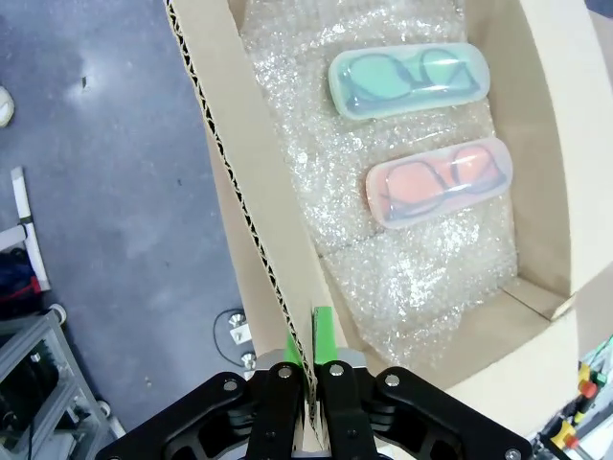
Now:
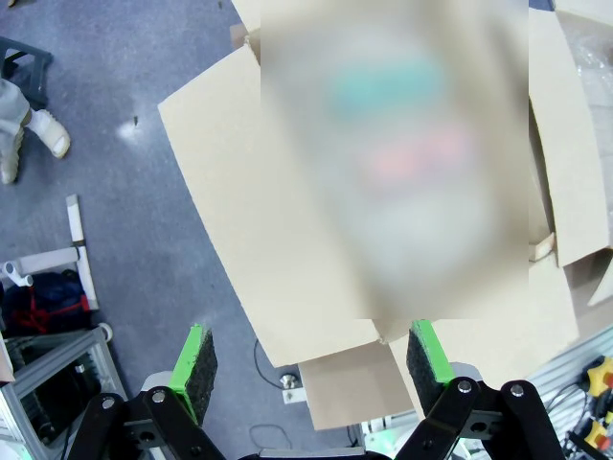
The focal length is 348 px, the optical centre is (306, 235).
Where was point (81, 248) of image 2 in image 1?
[29, 225]
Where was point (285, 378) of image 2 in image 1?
[247, 357]
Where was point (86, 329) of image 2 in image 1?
[39, 312]
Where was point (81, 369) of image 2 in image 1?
[37, 358]
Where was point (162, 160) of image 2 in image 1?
[111, 126]
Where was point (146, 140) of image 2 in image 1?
[94, 104]
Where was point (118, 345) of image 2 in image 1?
[72, 327]
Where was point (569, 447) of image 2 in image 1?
[538, 446]
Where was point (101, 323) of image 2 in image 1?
[53, 305]
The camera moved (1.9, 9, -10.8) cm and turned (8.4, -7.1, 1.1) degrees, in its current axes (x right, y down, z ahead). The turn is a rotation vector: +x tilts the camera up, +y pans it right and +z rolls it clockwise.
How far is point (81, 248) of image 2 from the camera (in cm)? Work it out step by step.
Match in image 1: (29, 225)
Lens distortion: too large to triangulate
Estimated depth ≈ 129.4 cm
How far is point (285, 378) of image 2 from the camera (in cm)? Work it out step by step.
Match in image 1: (247, 357)
Lens distortion: too large to triangulate
Estimated depth ≈ 136.7 cm
